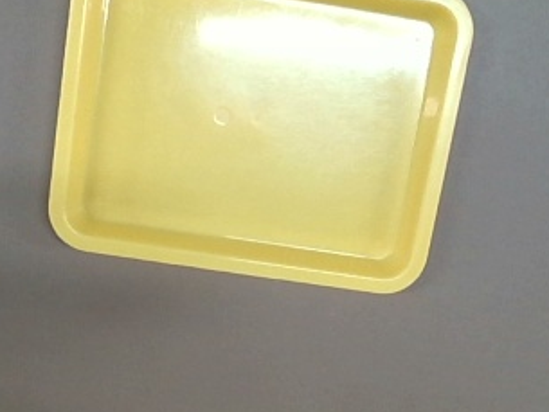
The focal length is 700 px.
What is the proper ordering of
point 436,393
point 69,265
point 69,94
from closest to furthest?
1. point 69,94
2. point 69,265
3. point 436,393

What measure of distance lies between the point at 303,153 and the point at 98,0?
8.61 inches

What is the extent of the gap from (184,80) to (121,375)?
0.279 meters

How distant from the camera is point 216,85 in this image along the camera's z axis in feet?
1.998

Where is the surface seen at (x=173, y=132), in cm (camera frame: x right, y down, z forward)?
(-8.9, -6.5, 61.3)

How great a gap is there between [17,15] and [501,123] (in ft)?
1.422

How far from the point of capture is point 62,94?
577 mm

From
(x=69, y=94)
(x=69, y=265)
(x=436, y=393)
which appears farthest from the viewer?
(x=436, y=393)

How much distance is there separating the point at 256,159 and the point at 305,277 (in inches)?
4.47

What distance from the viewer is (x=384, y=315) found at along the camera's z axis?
0.652 meters

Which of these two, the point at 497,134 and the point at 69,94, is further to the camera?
the point at 497,134

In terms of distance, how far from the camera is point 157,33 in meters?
0.599

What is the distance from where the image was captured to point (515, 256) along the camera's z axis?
0.652 m

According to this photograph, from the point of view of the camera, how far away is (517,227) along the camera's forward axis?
0.647 metres

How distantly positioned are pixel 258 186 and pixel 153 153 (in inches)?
3.82

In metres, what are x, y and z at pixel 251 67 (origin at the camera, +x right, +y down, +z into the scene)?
(-0.021, -0.120, 0.609)

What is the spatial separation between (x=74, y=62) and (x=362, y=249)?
0.989 feet

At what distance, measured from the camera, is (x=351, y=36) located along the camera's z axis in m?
0.611

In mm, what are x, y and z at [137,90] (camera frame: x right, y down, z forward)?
(-120, -100, 605)

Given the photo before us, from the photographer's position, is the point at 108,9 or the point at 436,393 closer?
the point at 108,9

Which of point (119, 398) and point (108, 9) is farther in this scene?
point (119, 398)

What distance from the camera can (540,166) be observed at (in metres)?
0.640

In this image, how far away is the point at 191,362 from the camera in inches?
25.48
